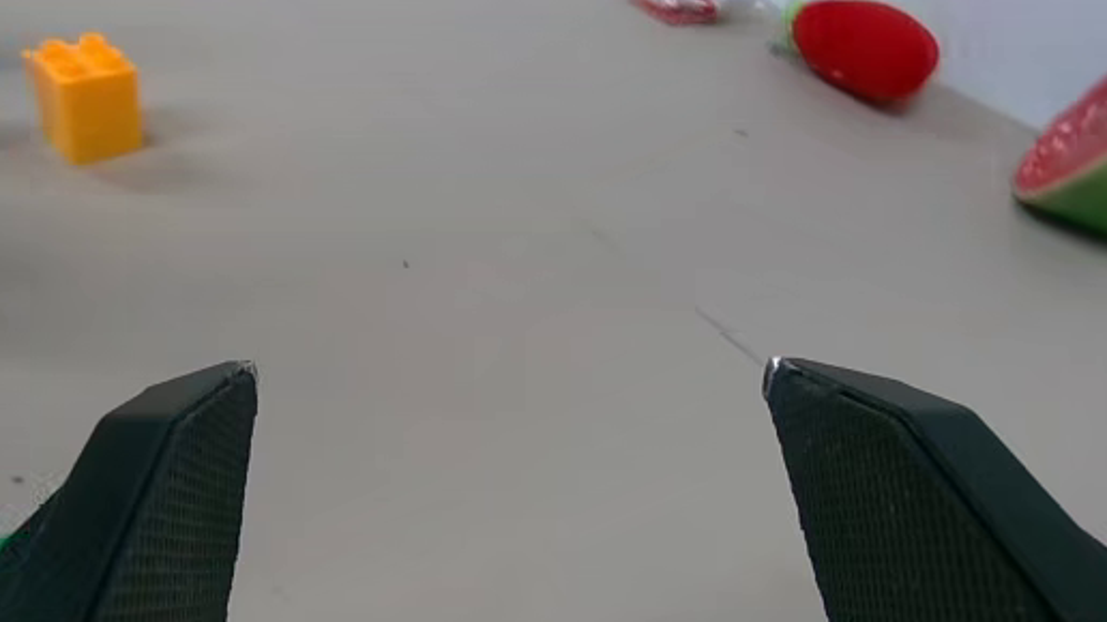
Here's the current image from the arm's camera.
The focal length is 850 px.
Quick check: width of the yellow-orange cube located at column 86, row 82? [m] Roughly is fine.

0.04 m

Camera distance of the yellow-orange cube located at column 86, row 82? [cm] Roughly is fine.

32 cm

